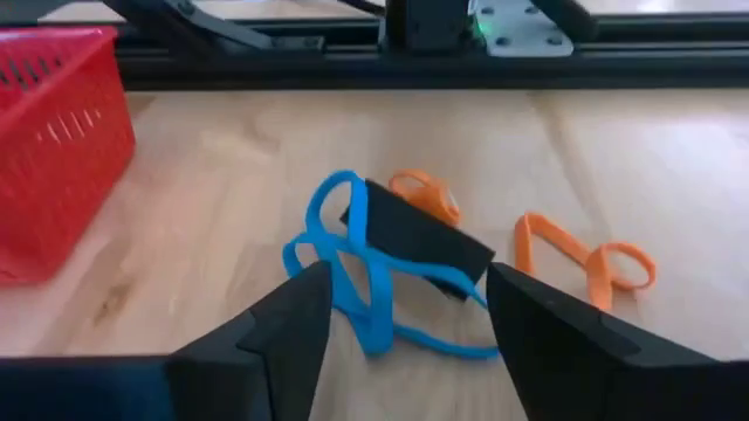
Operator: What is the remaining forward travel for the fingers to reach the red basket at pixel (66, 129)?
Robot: 4.6cm ahead.
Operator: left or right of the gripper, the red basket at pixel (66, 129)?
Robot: Left, I think.
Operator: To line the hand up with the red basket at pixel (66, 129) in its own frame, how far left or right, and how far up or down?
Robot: Go 12.7cm to the left and 3.5cm up.
